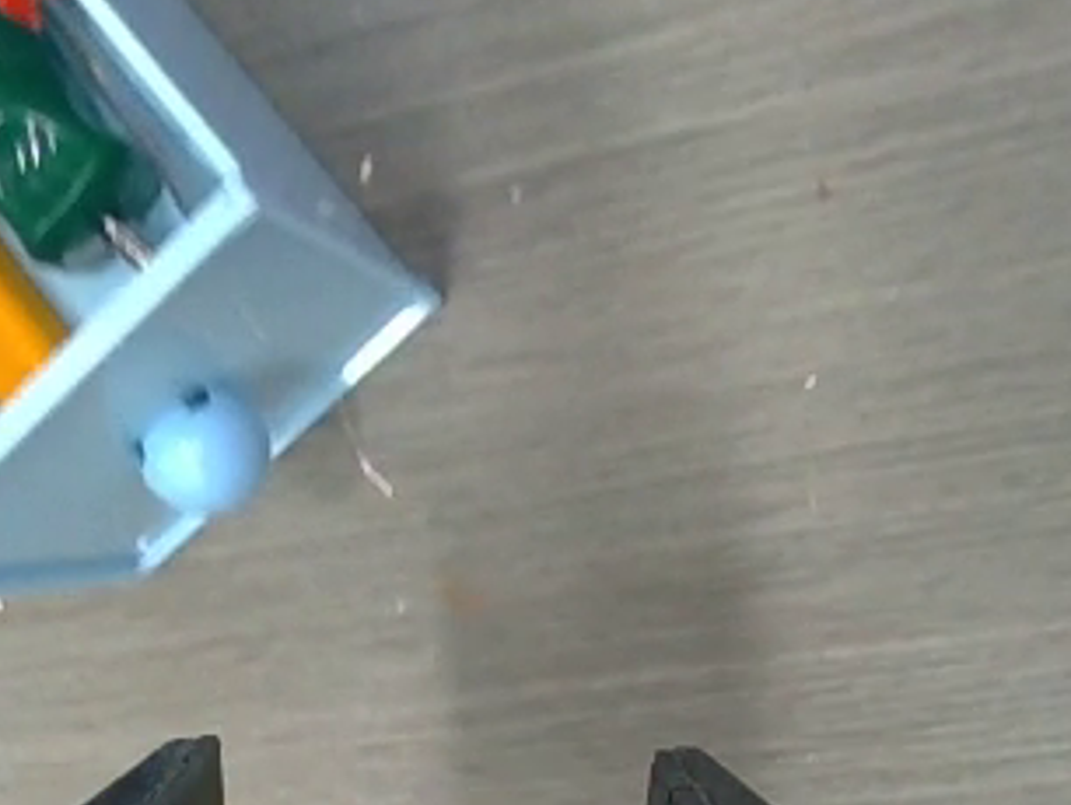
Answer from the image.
Sweeping your eyes across from the left edge, would the blue knob be seen before or after the midpoint?
A. before
B. after
-> A
Which way should the camera turn, right or left, for the blue knob to leave the frame before whatever is at the centre of the current view does?
A. right
B. left
-> A
Viewed in portrait after a clockwise quarter-turn, does the drawer at pixel (264, 306) lie toward the top or bottom?
A. top
B. bottom
-> A
